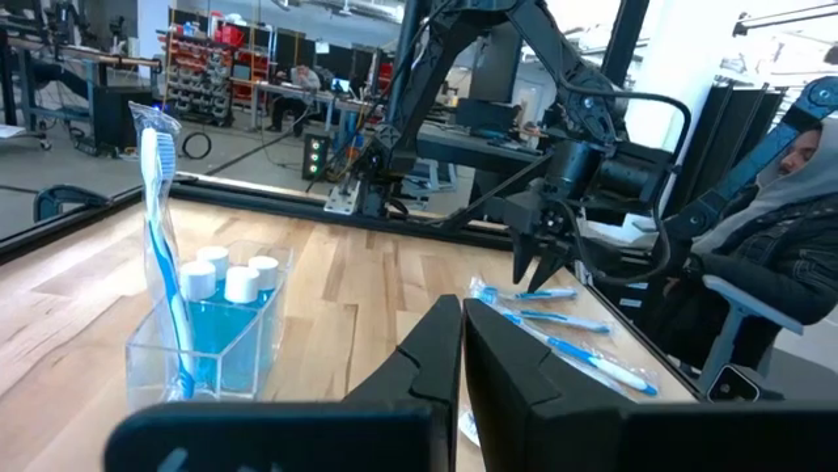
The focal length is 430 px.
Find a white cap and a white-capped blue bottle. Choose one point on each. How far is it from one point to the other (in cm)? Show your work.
White cap: at (242, 275), depth ≈ 32.1 cm
White-capped blue bottle: at (214, 255), depth ≈ 32.9 cm
Gap across the image ≈ 3.1 cm
Depth gap = 32.9 - 32.1 = 0.8 cm
Straight-line distance = sqrt(gap across the image^2 + depth gap^2) = sqrt(3.1^2 + 0.8^2) = 3.2 cm
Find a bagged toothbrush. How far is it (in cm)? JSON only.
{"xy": [159, 126], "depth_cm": 24.6}
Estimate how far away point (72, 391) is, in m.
0.314
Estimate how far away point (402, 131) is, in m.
0.674
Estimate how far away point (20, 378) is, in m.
0.317
